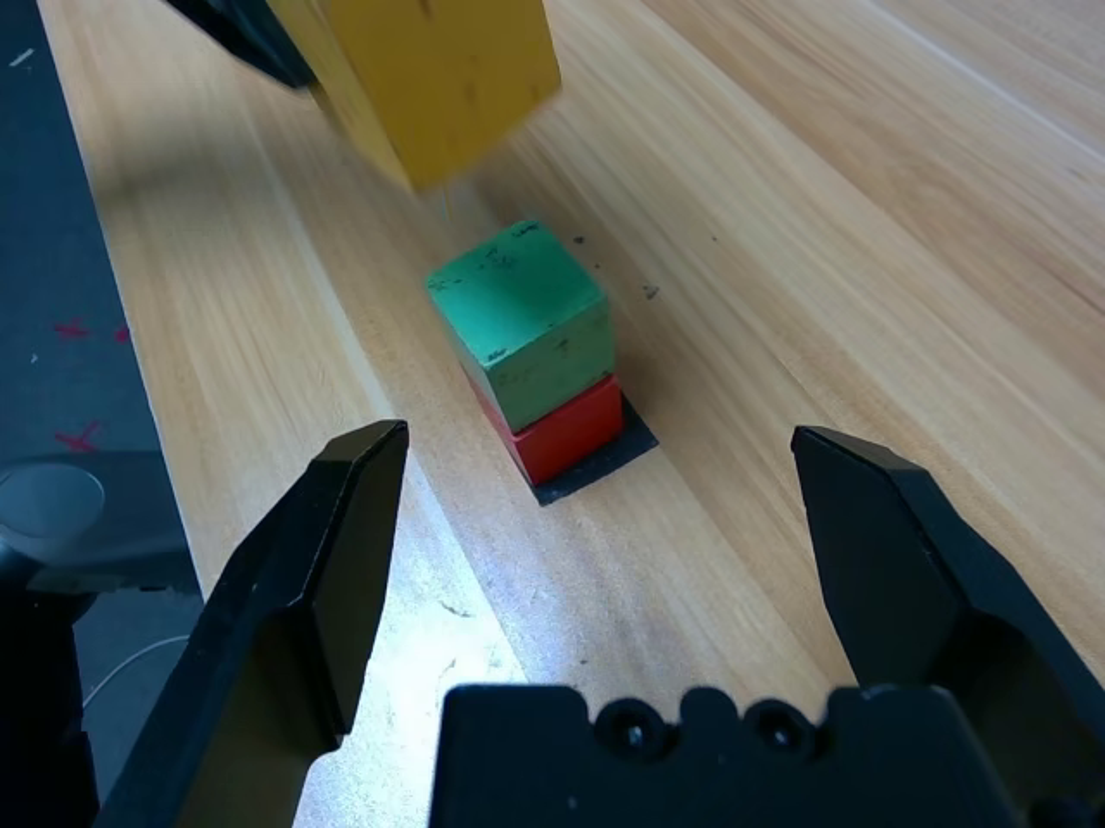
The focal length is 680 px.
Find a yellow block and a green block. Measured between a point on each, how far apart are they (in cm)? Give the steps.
Yellow block: at (427, 81), depth ≈ 12.0 cm
Green block: at (527, 314), depth ≈ 19.4 cm
Gap in the image plane ≈ 3.5 cm
Depth gap = 19.4 − 12.0 = 7.4 cm
Total distance = √(gap in the image plane² + depth gap²) = √(3.5² + 7.4²) = 8.2 cm
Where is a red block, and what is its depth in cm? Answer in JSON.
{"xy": [584, 423], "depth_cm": 23.7}
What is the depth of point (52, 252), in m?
1.430
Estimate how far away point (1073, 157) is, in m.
0.289
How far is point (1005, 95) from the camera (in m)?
0.313
